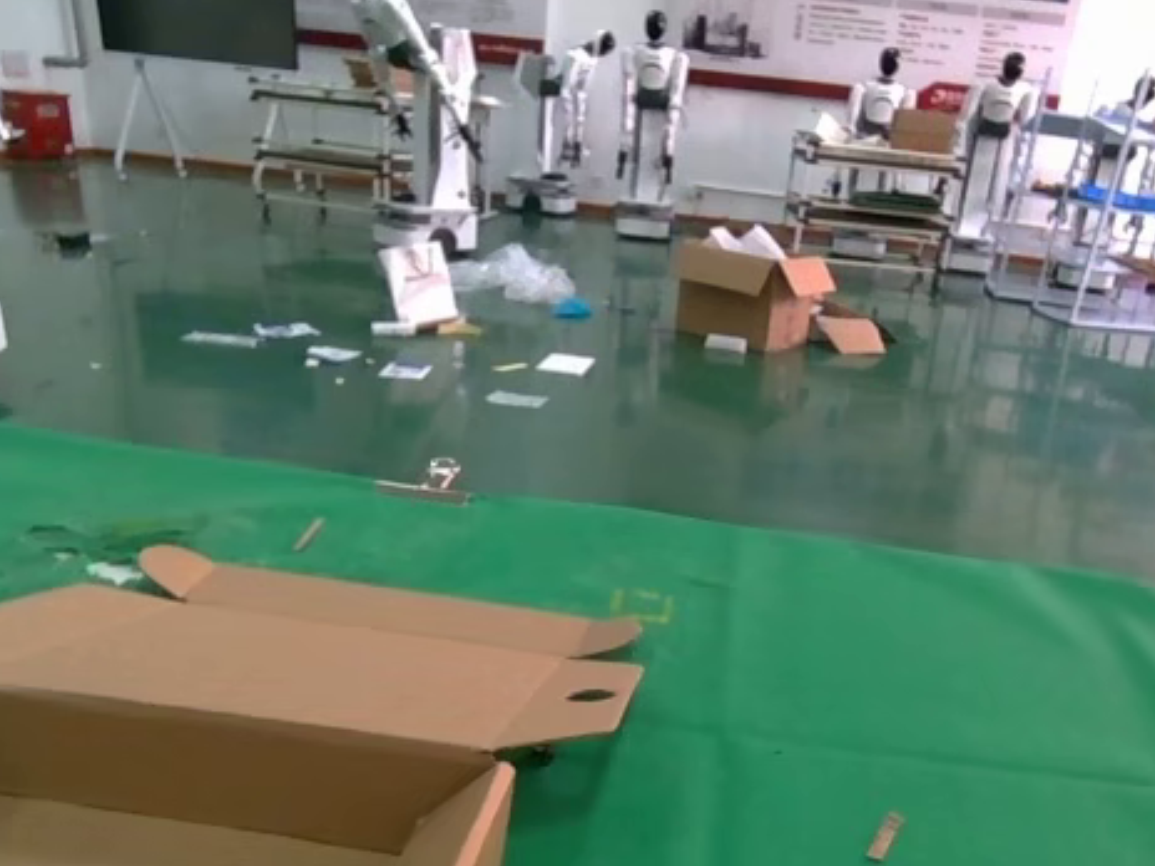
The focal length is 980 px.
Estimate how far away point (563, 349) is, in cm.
396.5
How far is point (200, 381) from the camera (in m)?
3.215
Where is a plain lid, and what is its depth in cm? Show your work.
Position in the image: (267, 591)
Opposite edges: (144, 568), (626, 644)
Apparent span = √((626 − 144)² + (644 − 568)²) = 488 px
True span ≈ 28.6 cm
Depth = focal length × true span / apparent span = 980 × 28.6 / 488 = 57.4 cm
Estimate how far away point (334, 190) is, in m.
6.311
